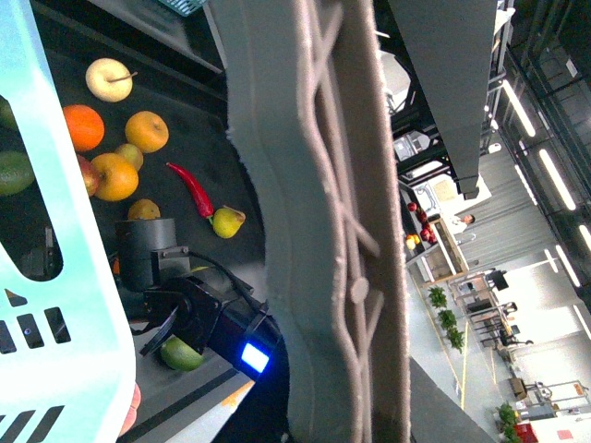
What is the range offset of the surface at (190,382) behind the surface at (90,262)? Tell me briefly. Approximately 17.4 inches.
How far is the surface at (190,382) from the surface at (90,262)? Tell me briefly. I'd say 20.4 inches.
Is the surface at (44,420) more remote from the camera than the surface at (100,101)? Nope.
